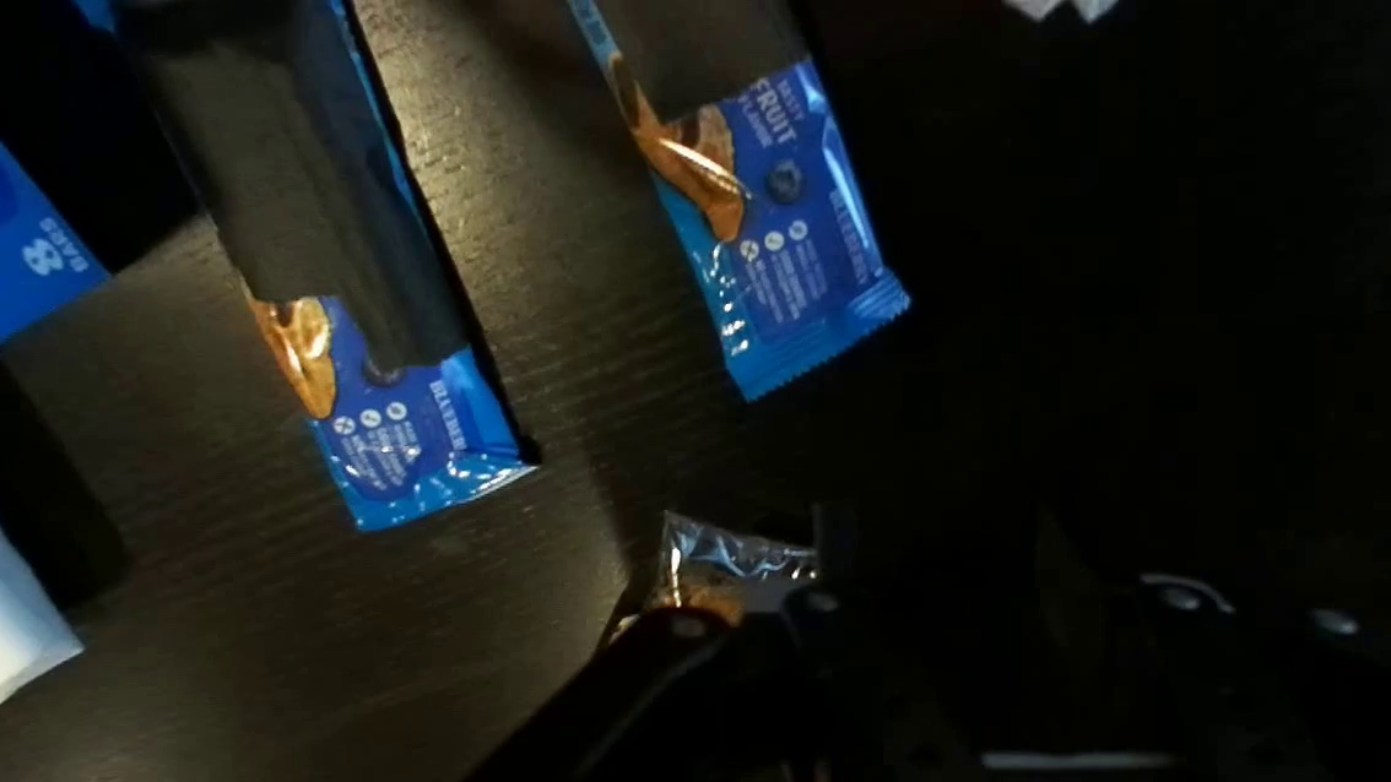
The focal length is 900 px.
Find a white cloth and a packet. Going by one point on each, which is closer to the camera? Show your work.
White cloth: pixel (41, 641), depth ≈ 22.8 cm
Packet: pixel (750, 163), depth ≈ 19.8 cm
Compare the depths: 19.8 < 22.8
Closer: packet
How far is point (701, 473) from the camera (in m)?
0.26
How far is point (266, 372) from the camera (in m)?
0.23
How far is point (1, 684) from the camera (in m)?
0.23
